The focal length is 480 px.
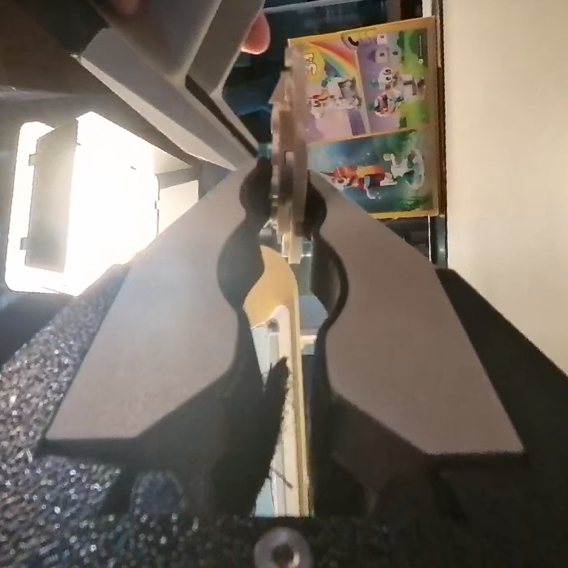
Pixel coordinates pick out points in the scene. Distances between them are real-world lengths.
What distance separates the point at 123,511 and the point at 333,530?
1.03 inches

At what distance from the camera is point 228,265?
0.098 m

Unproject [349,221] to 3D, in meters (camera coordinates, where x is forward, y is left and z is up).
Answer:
(0.108, -0.015, 0.015)

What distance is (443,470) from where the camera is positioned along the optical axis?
66 millimetres

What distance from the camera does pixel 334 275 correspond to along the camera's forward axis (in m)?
0.097

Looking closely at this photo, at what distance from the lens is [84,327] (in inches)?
3.25

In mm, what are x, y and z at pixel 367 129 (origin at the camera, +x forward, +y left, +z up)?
(473, -84, 160)

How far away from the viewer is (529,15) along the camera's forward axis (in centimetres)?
17.7

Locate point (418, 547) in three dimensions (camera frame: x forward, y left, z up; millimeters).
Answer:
(55, -14, -27)

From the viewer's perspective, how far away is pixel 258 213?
12.4 cm

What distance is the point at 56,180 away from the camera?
1.750 ft

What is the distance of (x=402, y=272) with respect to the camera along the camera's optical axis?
0.311 feet

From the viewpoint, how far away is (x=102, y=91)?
3842 mm
